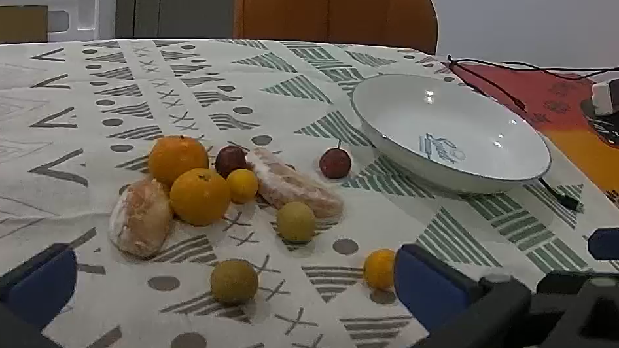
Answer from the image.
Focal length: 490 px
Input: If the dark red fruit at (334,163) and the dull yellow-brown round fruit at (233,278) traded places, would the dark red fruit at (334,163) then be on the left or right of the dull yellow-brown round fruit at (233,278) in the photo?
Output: left
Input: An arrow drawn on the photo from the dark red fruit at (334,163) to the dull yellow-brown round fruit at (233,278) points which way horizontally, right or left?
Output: left
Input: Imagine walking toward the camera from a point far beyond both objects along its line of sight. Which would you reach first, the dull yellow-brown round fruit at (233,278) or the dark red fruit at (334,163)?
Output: the dark red fruit
